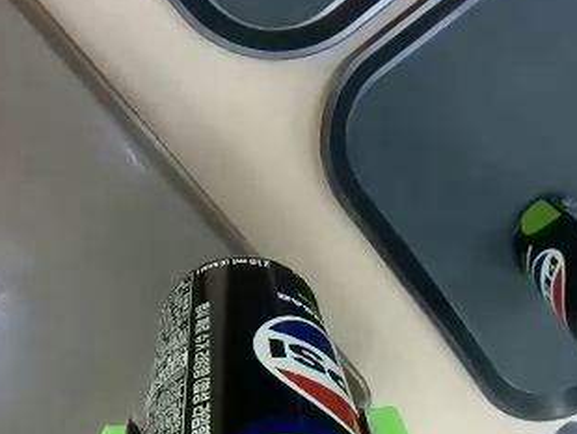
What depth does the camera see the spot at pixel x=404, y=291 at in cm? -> 38.4
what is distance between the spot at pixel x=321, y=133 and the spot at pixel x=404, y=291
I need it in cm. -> 10.6
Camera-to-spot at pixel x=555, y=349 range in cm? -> 39.8
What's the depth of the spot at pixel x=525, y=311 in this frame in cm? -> 38.8
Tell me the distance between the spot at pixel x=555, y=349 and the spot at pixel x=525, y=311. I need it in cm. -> 3.7
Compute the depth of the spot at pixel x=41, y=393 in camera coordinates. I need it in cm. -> 39.9
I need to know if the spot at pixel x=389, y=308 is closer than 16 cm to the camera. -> No
